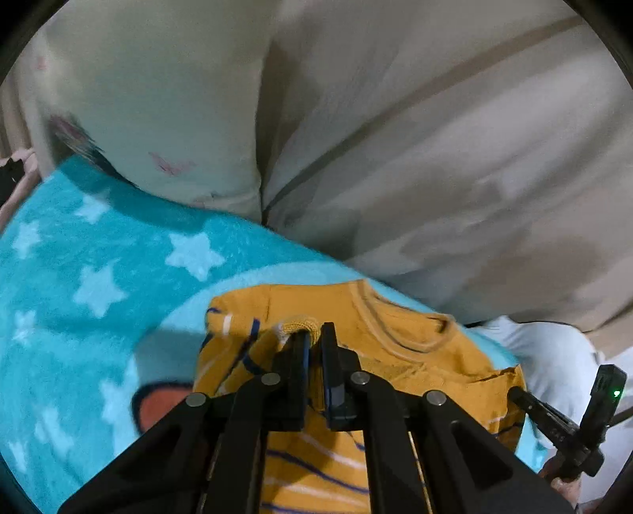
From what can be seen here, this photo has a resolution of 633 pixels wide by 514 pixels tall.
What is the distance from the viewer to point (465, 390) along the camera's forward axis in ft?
0.77

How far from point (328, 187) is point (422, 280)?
0.18 m

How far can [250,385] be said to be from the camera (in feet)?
0.24

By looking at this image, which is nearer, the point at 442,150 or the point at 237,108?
the point at 237,108

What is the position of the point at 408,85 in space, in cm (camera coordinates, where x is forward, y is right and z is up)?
(12.7, 6.5, 12.7)

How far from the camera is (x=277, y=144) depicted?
21.5 cm

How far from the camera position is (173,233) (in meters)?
0.22

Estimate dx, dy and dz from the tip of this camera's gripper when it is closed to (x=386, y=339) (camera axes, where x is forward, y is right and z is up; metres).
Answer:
(0.100, 0.072, -0.039)

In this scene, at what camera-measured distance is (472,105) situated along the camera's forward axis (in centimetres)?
13.1

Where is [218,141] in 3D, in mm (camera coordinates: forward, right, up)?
(148, -70, 89)

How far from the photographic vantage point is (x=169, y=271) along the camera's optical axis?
20.0 centimetres

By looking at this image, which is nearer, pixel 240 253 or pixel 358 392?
pixel 358 392

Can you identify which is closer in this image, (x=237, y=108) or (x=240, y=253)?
(x=237, y=108)

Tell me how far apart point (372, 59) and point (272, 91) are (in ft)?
0.29

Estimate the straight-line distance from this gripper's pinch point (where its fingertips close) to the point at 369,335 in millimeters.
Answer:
115

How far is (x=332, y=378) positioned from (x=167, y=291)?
0.18 m

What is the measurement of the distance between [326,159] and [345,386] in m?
0.20

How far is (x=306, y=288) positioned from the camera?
0.758 feet

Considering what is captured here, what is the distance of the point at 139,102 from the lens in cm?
9.4

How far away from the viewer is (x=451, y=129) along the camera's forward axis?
0.15m

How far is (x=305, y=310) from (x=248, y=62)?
0.637 feet

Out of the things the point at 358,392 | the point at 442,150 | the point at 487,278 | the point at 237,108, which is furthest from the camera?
the point at 487,278

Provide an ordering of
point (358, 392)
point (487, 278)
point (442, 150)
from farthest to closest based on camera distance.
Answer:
point (487, 278) > point (442, 150) > point (358, 392)

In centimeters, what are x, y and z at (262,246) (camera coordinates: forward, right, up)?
(25.1, -5.6, 2.1)

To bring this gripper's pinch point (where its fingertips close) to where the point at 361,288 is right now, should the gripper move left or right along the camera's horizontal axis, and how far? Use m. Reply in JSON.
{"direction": "right", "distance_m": 0.048}

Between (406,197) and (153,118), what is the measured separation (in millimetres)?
226

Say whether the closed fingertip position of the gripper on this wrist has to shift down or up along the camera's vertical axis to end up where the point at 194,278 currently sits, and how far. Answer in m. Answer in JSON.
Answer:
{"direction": "up", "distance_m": 0.023}
